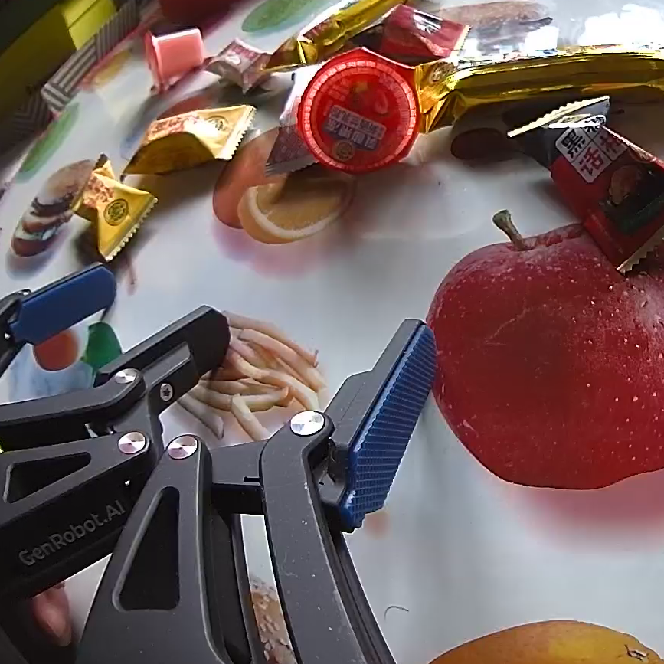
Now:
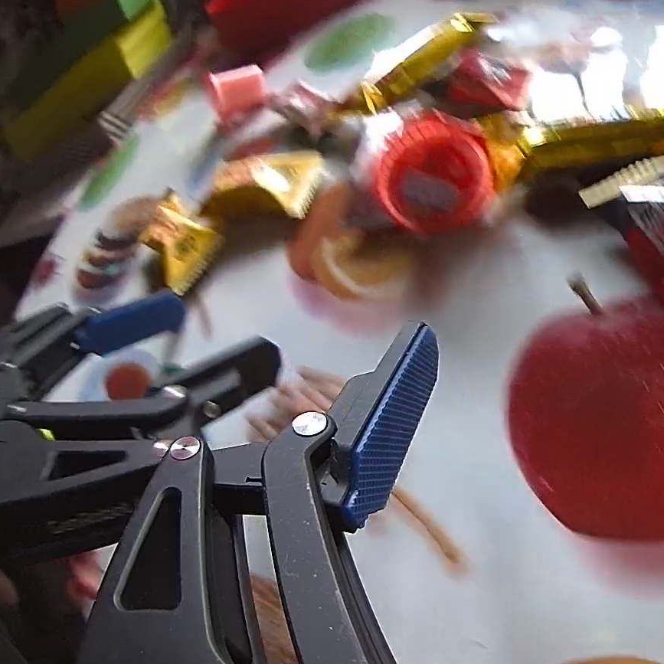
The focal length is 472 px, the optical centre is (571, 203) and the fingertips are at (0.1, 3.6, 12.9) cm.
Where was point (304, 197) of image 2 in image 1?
[232, 143]
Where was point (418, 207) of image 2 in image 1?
[342, 145]
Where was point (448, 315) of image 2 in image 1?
[369, 254]
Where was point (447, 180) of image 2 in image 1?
[372, 117]
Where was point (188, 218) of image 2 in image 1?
[120, 181]
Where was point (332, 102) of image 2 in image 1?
[264, 54]
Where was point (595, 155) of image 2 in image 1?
[523, 94]
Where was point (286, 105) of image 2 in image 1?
[221, 61]
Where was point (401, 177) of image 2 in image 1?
[325, 114]
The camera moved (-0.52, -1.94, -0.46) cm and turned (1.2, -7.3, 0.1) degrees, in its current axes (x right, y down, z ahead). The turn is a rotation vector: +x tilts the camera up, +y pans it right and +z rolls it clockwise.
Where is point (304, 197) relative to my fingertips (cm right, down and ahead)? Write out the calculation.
Same point in image 1: (232, 143)
Lens distortion: too large to triangulate
Depth by eye ≈ 20.1 cm
Right of the camera ≈ -12.8 cm
Down from the camera ≈ -0.3 cm
From the fingertips = (right, down, depth) - fingertips = (-12.8, -0.3, 20.1) - (0.1, 3.6, 12.9) = (-12.9, -3.9, 7.2) cm
If I closed now, would that point be between the fingertips? no
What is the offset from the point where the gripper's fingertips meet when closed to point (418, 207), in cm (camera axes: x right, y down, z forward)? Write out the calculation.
Same point in image 1: (342, 145)
Lens distortion: too large to triangulate
Depth by eye ≈ 17.6 cm
Right of the camera ≈ -5.9 cm
Down from the camera ≈ 0.2 cm
From the fingertips = (right, down, depth) - fingertips = (-5.9, 0.2, 17.6) - (0.1, 3.6, 12.9) = (-6.0, -3.4, 4.7) cm
If I closed now, would that point be between the fingertips? no
